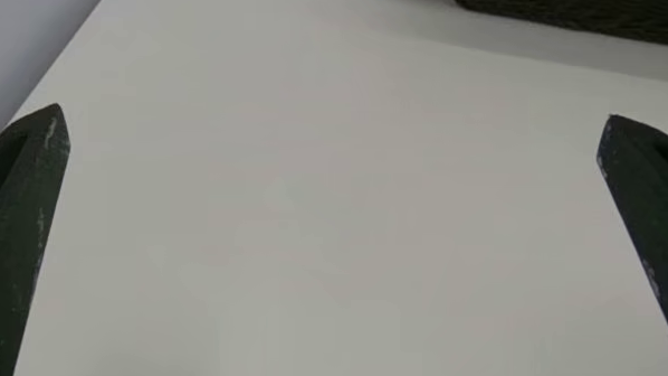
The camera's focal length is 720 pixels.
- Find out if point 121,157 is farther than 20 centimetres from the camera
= Yes
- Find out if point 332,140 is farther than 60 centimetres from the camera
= No
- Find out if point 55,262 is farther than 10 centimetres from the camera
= Yes
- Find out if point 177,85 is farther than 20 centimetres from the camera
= Yes
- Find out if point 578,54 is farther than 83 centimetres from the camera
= No
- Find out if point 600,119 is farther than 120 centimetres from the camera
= No
